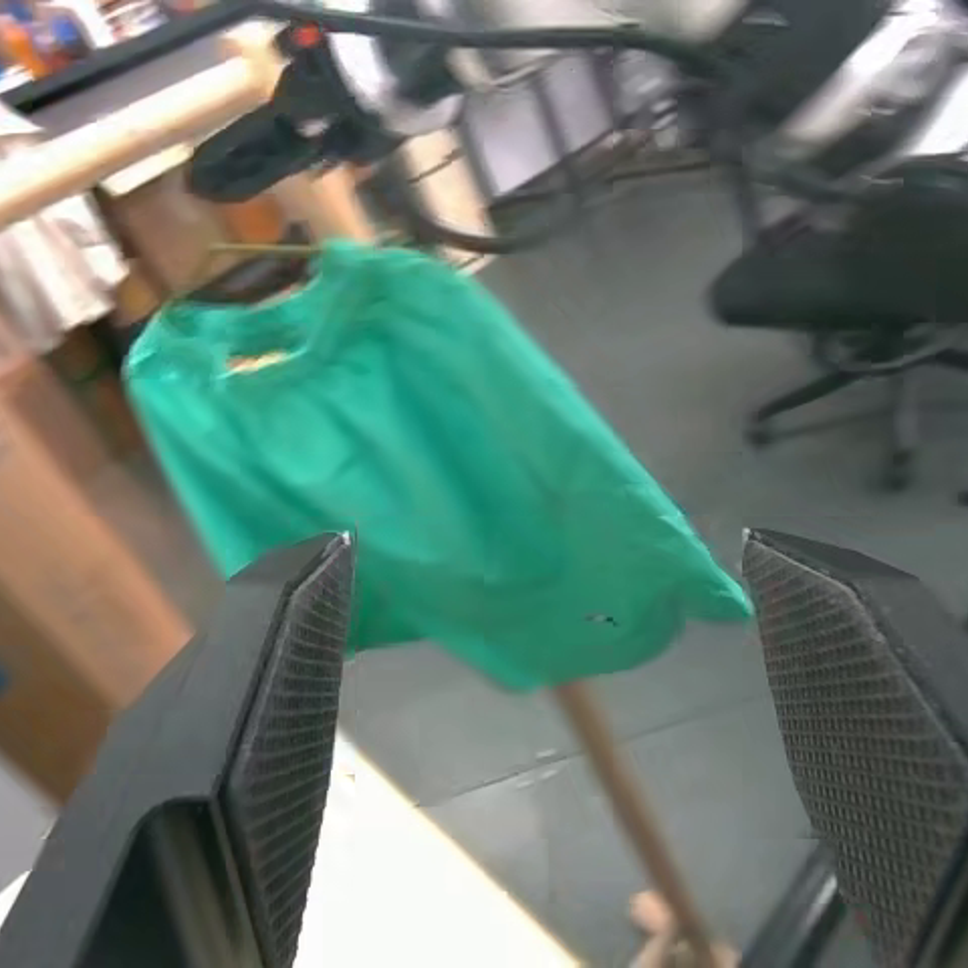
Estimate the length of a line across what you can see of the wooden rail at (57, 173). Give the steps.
True size: about 3.6 cm
Endpoints: (43, 142), (69, 197)
Size in the image = sqrt((69 - 43)^2 + (197 - 142)^2) = 61 px
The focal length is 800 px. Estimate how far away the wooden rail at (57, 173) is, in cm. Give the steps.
Depth = focal length * true size / size in the image = 800 * 3.6 / 61 = 47.2 cm
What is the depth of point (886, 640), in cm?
7.2
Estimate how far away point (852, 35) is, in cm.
25.1
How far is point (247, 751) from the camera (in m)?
0.06
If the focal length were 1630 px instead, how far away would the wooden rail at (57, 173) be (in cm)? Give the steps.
Depth = focal length * true size / size in the image = 1630 * 3.6 / 61 = 96.2 cm
